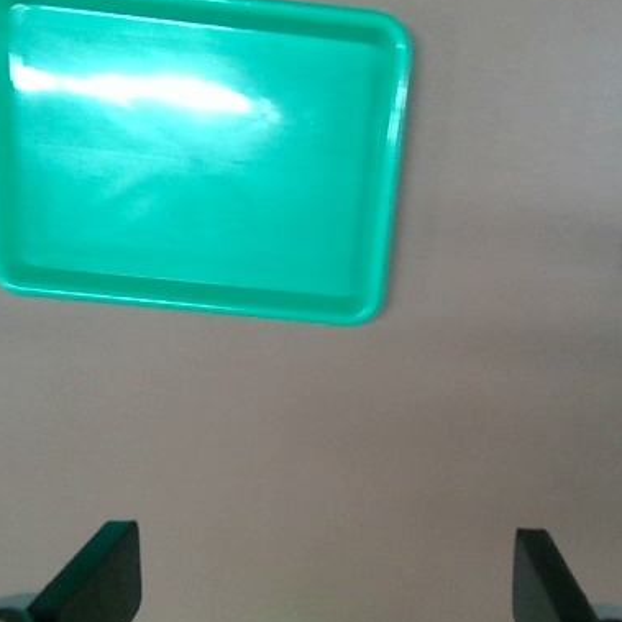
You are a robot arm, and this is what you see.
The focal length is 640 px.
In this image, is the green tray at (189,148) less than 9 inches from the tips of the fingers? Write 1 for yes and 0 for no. 0
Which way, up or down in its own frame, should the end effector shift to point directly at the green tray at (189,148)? up
